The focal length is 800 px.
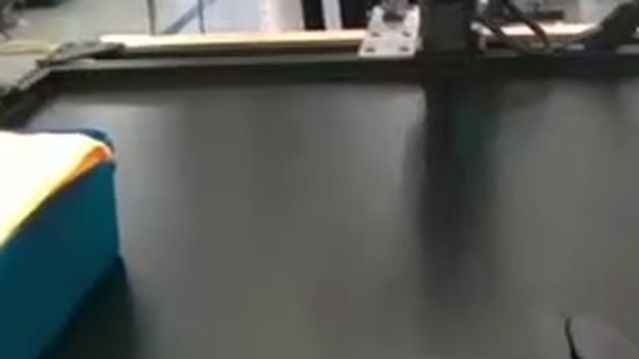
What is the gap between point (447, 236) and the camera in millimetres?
470

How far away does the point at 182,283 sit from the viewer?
459 mm

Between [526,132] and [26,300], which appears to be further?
[526,132]

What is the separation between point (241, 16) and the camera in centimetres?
376.5

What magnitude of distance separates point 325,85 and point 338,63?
27 millimetres

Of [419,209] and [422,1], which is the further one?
[422,1]

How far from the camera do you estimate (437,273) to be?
1.425 ft

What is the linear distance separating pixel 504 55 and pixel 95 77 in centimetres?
37.7

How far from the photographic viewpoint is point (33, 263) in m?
0.39

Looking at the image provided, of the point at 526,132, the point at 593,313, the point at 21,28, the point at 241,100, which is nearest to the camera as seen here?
the point at 593,313

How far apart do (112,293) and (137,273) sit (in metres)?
0.02

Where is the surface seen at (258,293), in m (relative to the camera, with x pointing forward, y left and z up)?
(0.439, 0.030, -0.061)

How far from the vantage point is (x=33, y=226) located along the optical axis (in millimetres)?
386

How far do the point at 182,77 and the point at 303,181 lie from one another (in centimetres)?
27.9

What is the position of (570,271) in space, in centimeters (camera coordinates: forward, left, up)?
(42.0, -13.7, -5.0)

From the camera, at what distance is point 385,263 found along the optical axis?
45.2 centimetres

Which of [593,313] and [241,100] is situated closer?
[593,313]

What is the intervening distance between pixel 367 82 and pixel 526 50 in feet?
0.49

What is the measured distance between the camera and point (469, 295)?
41.3 centimetres

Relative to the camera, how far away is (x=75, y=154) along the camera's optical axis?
42.3cm

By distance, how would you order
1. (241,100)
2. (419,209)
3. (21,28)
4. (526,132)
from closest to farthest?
1. (419,209)
2. (526,132)
3. (241,100)
4. (21,28)

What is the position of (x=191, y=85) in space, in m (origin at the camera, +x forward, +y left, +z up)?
(0.775, 0.111, 0.085)

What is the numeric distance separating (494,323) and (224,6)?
3722 millimetres
